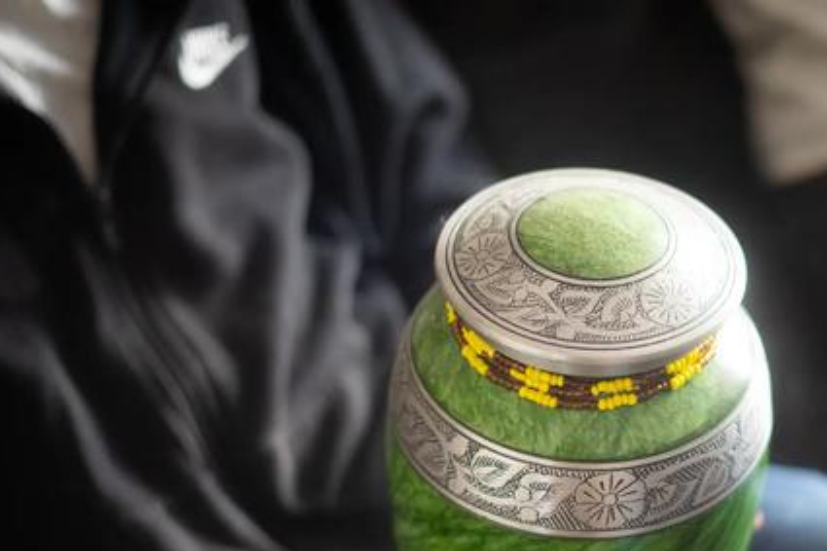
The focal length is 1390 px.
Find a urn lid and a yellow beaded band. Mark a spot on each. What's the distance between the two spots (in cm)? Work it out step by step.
Urn lid: at (588, 269), depth ≈ 56.3 cm
Yellow beaded band: at (575, 384), depth ≈ 55.9 cm
Difference in the image plane ≈ 4.7 cm
Depth difference = 56.3 - 55.9 = 0.4 cm
Total distance = √(difference in the image plane² + depth difference²) = √(4.7² + 0.4²) = 4.7 cm
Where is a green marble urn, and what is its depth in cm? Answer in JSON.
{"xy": [576, 442], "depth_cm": 57.0}
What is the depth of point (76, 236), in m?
0.701
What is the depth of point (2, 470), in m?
0.707
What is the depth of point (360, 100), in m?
0.834
